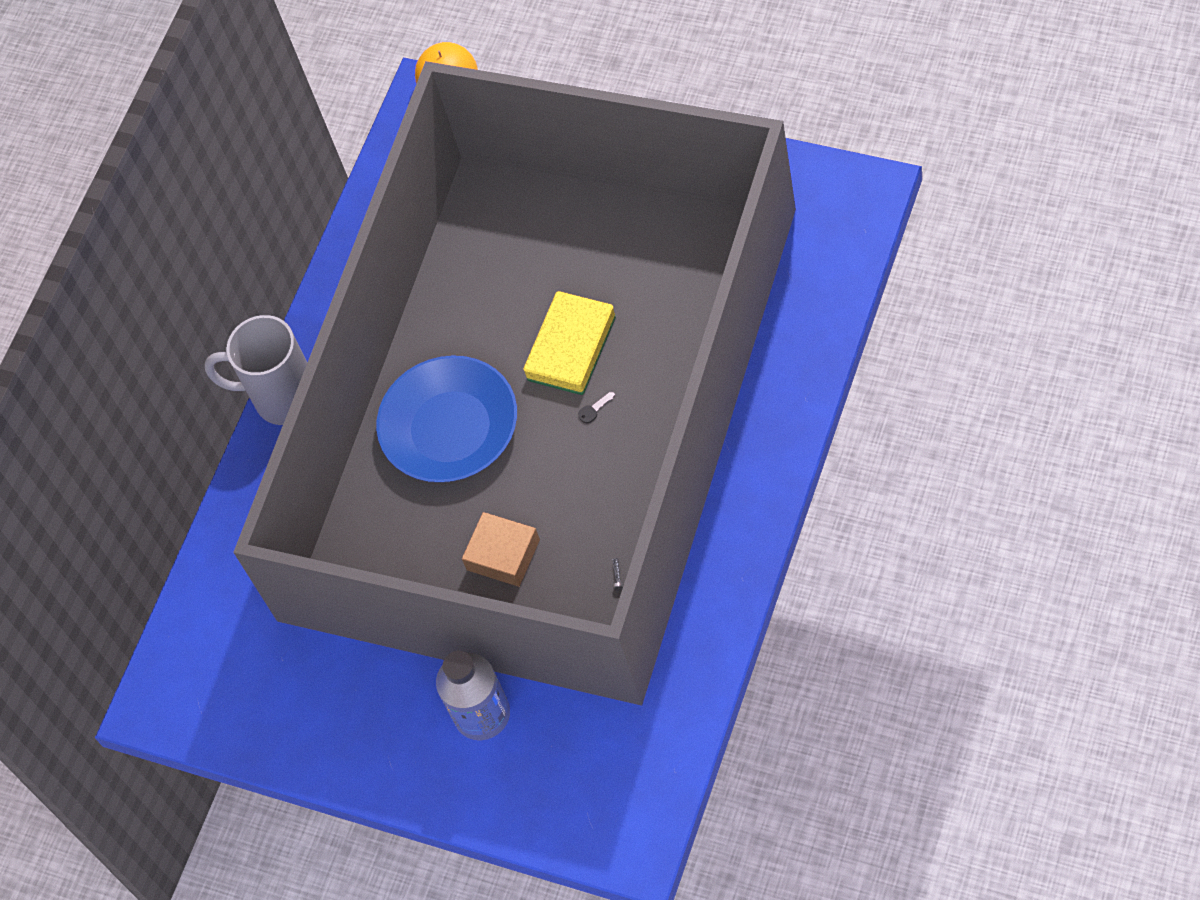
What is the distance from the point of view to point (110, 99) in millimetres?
3965

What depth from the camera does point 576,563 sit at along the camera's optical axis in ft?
8.721

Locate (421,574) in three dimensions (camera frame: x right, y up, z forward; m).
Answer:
(-0.186, -0.130, 2.678)

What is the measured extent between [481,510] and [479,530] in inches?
1.87

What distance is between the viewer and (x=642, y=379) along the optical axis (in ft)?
9.013

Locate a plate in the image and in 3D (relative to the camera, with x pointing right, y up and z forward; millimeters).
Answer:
[446,418], at (-164, 34, 2755)

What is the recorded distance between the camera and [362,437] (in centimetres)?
276.4

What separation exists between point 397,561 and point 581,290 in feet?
1.209

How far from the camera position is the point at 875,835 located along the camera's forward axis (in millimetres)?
3247

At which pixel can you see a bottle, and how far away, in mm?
(472, 695), 2503 mm

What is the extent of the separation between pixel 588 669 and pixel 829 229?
59.3cm

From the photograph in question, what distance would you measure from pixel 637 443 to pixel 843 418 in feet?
2.842

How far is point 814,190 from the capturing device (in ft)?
9.282

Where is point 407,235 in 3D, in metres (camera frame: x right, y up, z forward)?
(-0.209, 0.233, 2.795)

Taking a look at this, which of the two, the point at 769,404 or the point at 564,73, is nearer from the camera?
the point at 769,404

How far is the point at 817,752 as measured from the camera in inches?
130.29

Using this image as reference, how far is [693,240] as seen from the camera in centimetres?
281.9

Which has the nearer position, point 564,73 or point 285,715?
point 285,715
